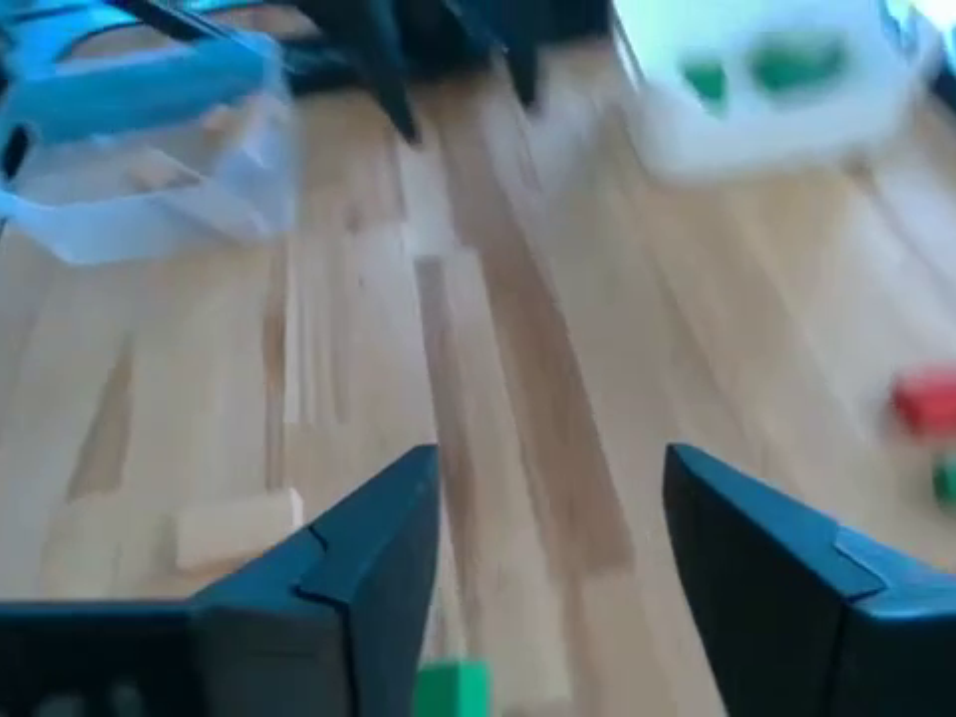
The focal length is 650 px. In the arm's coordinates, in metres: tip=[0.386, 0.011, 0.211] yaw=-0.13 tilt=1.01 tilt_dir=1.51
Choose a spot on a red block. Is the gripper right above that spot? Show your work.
Red block: pixel (953, 399)
Spot straight below the gripper: (578, 700)
Gap right in the image ~ 0.203 m
Gap up in the image ~ 0.135 m
Image right, in the arm's axes = (cos(yaw), sin(yaw)) = (cos(-0.13), sin(-0.13)) = (0.992, -0.130)
Image up, in the arm's axes = (-sin(yaw), cos(yaw)) = (0.130, 0.992)
Move = gap right * image right + gap up * image up = 0.203 * (0.992, -0.130) + 0.135 * (0.130, 0.992) = (0.219, 0.108) m
Goal = tip + move = (0.386, 0.011) + (0.219, 0.108) = (0.605, 0.119) m
Length of the move = sqrt(0.219**2 + 0.108**2) = 0.244 m
Lined up (within 0.02 m)? 0.244 >= 0.02, so no
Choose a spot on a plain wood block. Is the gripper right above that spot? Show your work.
Plain wood block: pixel (232, 528)
Spot straight below the gripper: (578, 700)
Gap right in the image ~ -0.171 m
Gap up in the image ~ 0.077 m
Image right, in the arm's axes = (cos(yaw), sin(yaw)) = (cos(-0.13), sin(-0.13)) = (0.992, -0.130)
Image up, in the arm's axes = (-sin(yaw), cos(yaw)) = (0.130, 0.992)
Move = gap right * image right + gap up * image up = -0.171 * (0.992, -0.130) + 0.077 * (0.130, 0.992) = (-0.160, 0.099) m
Goal = tip + move = (0.386, 0.011) + (-0.160, 0.099) = (0.226, 0.110) m
Length of the move = sqrt((-0.160)**2 + 0.099**2) = 0.188 m
Lined up (within 0.02 m)? 0.188 >= 0.02, so no
